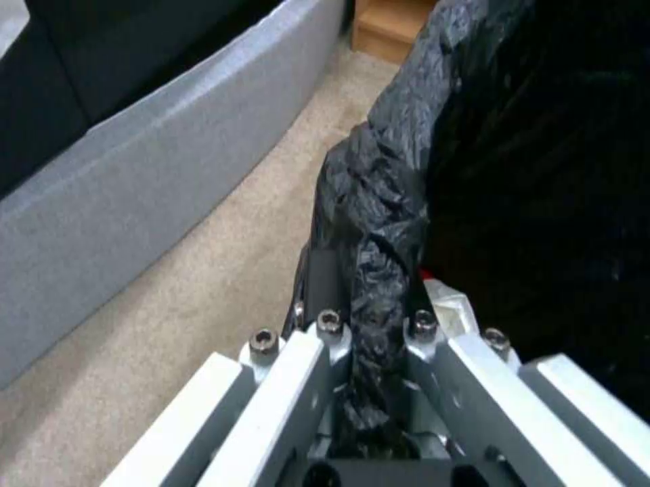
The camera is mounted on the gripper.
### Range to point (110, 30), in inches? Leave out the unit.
15.3

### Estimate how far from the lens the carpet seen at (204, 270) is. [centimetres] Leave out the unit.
54.1

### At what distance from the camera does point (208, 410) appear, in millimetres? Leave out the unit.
73

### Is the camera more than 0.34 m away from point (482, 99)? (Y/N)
N

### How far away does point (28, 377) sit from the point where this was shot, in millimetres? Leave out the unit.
439

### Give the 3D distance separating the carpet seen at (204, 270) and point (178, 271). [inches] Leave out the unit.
1.6

